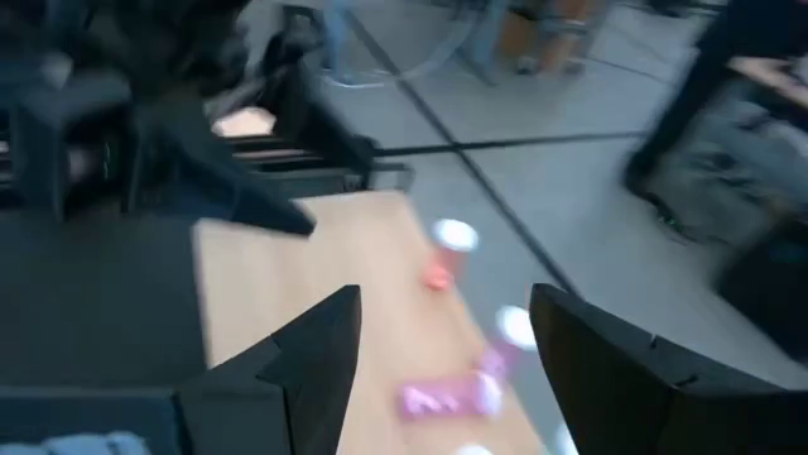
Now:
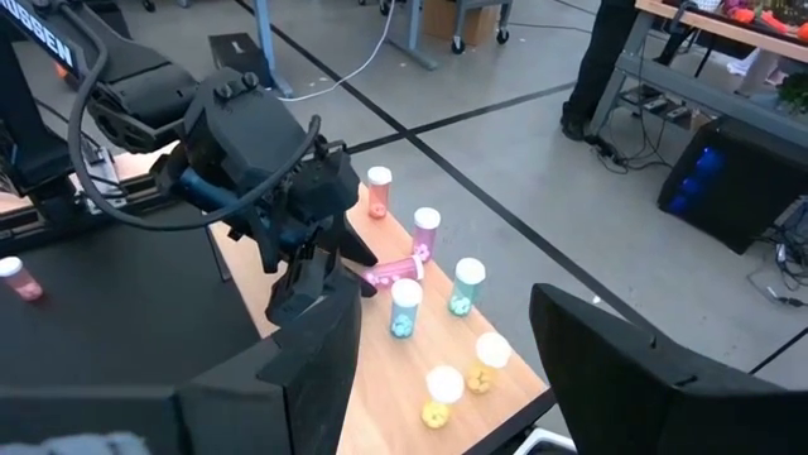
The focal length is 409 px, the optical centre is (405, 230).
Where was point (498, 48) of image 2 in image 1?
[565, 79]
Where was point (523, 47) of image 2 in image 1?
[593, 83]
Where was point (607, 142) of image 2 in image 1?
[669, 204]
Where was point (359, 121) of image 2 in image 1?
[408, 122]
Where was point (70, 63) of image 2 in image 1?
moved
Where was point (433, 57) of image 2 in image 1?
[498, 73]
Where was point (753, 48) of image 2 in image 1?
out of view
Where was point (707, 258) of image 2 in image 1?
[759, 360]
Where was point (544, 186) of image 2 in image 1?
[591, 237]
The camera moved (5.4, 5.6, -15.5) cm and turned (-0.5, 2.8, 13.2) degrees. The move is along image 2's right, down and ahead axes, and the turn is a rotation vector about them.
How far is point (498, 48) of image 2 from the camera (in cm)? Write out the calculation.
Same point in image 1: (565, 79)
Lens distortion: small
Corrected for the turn = (565, 79) rotated by (0.5, -2.8, -13.2) degrees = (505, 47)
Disparity in x = 505 - 498 = 7 px, too small to triangulate
Depth: about 368.2 cm
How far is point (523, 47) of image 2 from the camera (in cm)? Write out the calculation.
Same point in image 1: (593, 83)
Lens distortion: small
Corrected for the turn = (593, 83) rotated by (0.5, -2.8, -13.2) degrees = (532, 46)
Disparity in x = 532 - 523 = 9 px, too small to triangulate
Depth: about 376.6 cm
